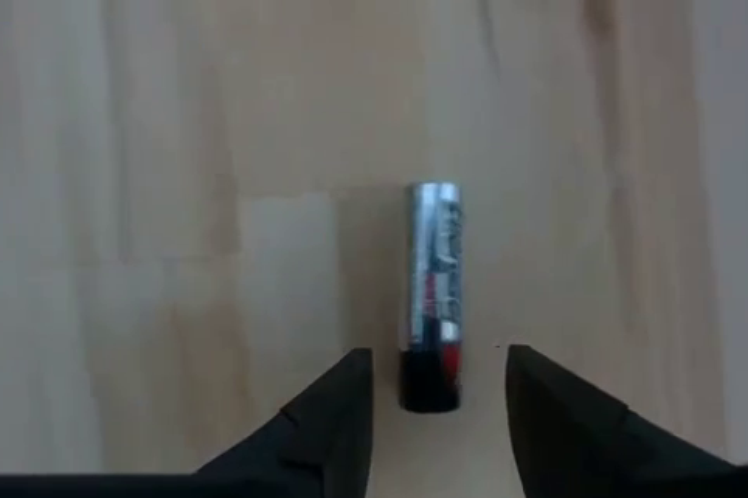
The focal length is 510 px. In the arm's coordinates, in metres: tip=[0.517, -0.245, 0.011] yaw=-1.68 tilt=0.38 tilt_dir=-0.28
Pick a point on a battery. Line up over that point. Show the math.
Battery: at (432, 351)
Spot straight below the gripper: (427, 368)
Error right in the image ≈ 0.001 m
Error up in the image ≈ 0.003 m
Image right, in the arm's axes = (cos(yaw), sin(yaw)) = (cos(-1.68), sin(-1.68)) = (-0.109, -0.994)
Image up, in the arm's axes = (-sin(yaw), cos(yaw)) = (0.994, -0.109)
Move = error right × image right + error up × image up = 0.001 × (-0.109, -0.994) + 0.003 × (0.994, -0.109) = (0.003, -0.001) m
New position = tip + move = (0.517, -0.245) + (0.003, -0.001) = (0.520, -0.246) m
Length of the move = √(0.003² + (-0.001)²) = 0.003 m
Lined up before the move (within 0.02 m)? 0.003 < 0.02, so yes
